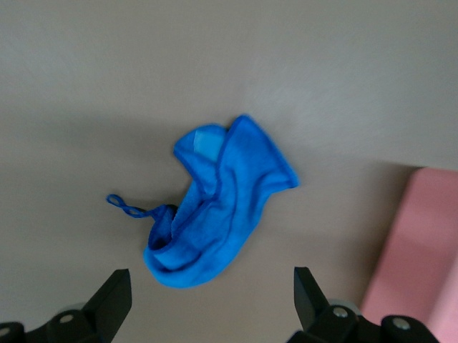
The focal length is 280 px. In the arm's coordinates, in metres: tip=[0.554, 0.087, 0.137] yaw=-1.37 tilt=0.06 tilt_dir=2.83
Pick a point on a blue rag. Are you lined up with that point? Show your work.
Blue rag: pixel (236, 166)
Where the gripper would land: (222, 211)
Error right in the image ~ 0.016 m
Error up in the image ~ 0.047 m
Image right, in the arm's axes = (cos(yaw), sin(yaw)) = (cos(-1.37), sin(-1.37)) = (0.199, -0.980)
Image up, in the arm's axes = (-sin(yaw), cos(yaw)) = (0.980, 0.199)
Move = error right * image right + error up * image up = 0.016 * (0.199, -0.980) + 0.047 * (0.980, 0.199) = (0.049, -0.006) m
Target = tip + move = (0.554, 0.087) + (0.049, -0.006) = (0.603, 0.081) m
Length of the move = sqrt(0.049**2 + (-0.006)**2) = 0.049 m
Lined up (within 0.02 m)? 0.049 >= 0.02, so no
